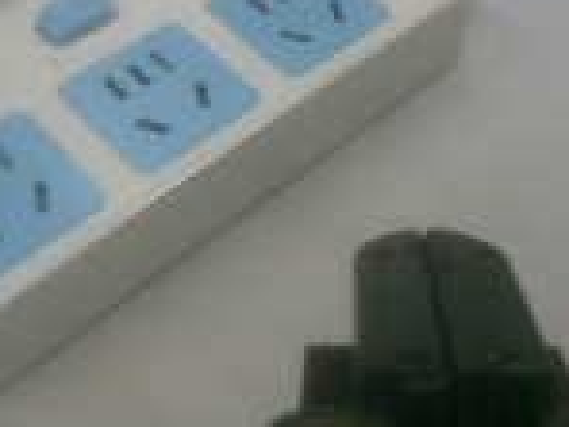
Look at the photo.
1. I want the one farther from the camera, the spot at pixel (132, 344) or the spot at pixel (432, 113).
the spot at pixel (432, 113)
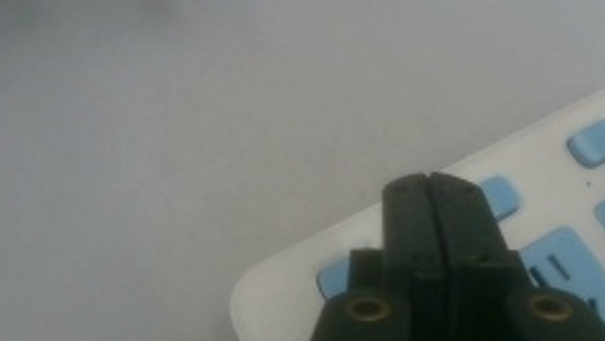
2. I want the one farther from the camera, the spot at pixel (396, 322) or the spot at pixel (406, 6).
the spot at pixel (406, 6)
